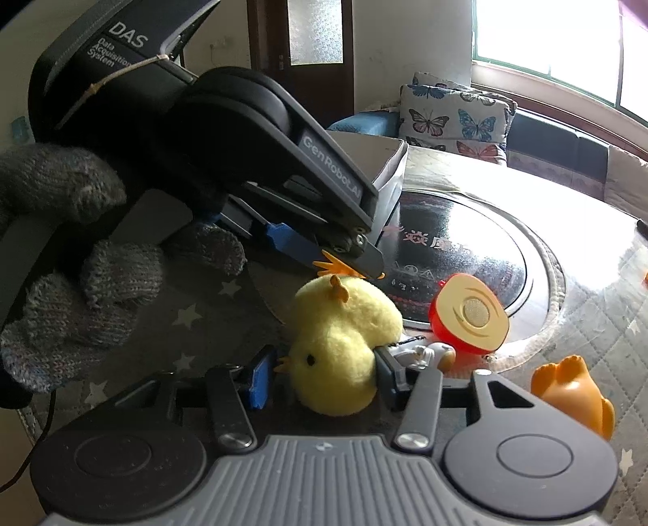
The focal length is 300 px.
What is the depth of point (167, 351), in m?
0.185
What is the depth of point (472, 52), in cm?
126.0
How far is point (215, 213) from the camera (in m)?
0.118
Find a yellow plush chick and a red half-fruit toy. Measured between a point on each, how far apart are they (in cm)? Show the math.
Yellow plush chick: pixel (340, 317), depth ≈ 12.7 cm
Red half-fruit toy: pixel (469, 318), depth ≈ 17.2 cm
Gap across the image ≈ 8.4 cm
Depth gap = 17.2 - 12.7 = 4.5 cm
Total distance = √(gap across the image² + depth gap²) = √(8.4² + 4.5²) = 9.5 cm
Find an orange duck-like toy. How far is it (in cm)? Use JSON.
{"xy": [565, 384], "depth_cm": 10.6}
